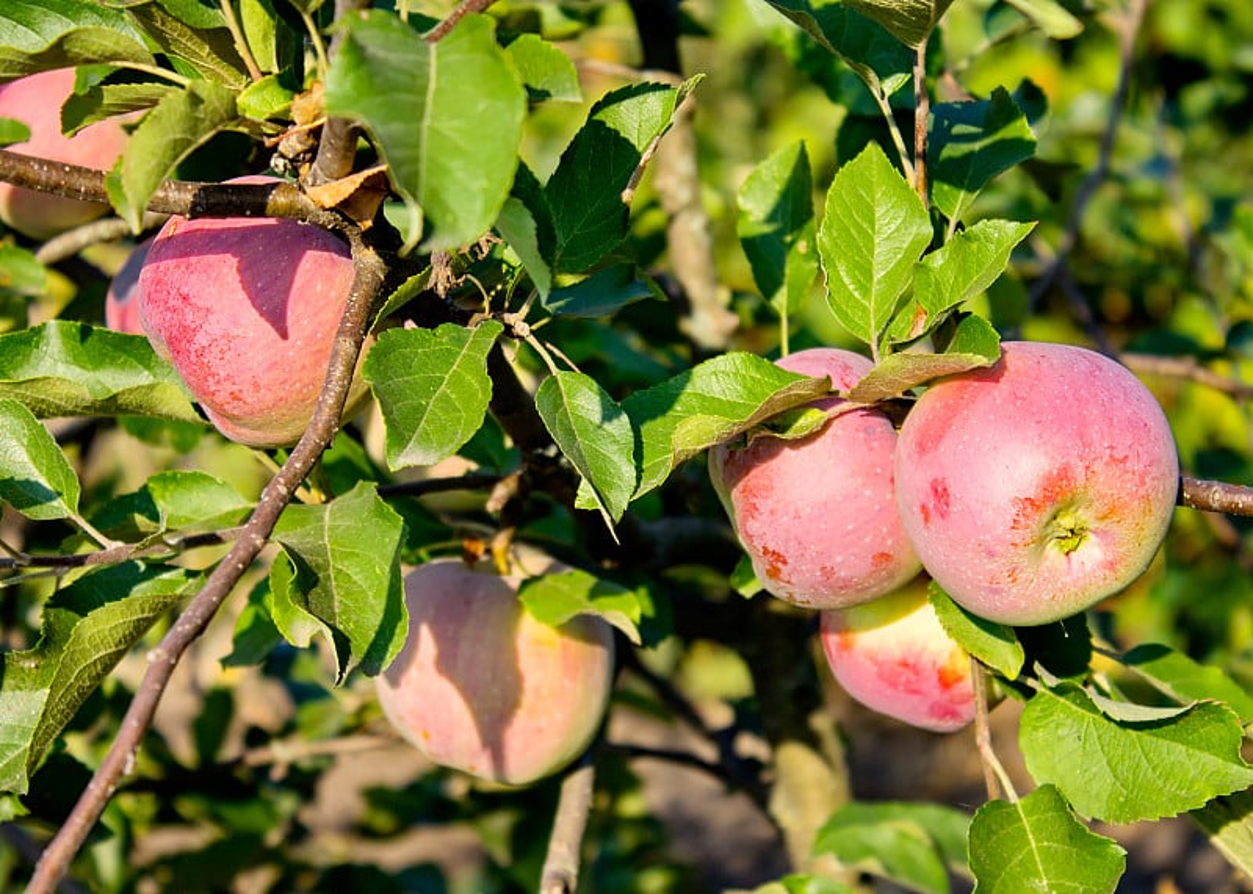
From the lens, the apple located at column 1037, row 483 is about 0.54 m away.
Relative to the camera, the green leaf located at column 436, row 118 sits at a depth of 0.45 m.
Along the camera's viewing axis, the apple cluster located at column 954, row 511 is 0.55 m out.
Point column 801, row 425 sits 0.58 m from the camera.
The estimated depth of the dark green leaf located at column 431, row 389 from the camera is 0.53 m.
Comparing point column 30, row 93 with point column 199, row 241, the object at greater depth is point column 30, row 93.
